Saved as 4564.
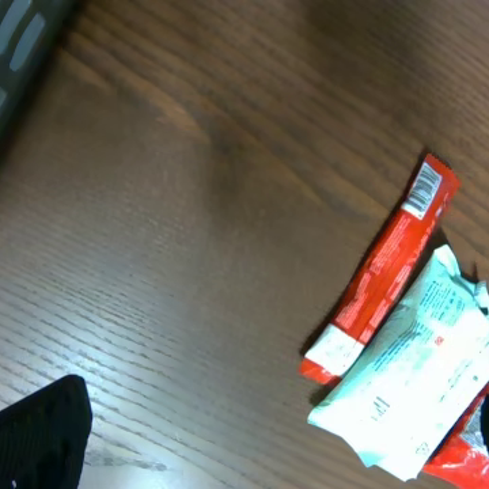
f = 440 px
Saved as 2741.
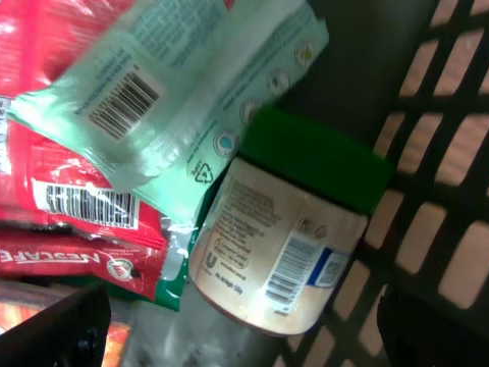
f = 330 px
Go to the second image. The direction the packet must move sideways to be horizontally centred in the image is right.
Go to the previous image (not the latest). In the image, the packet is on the right.
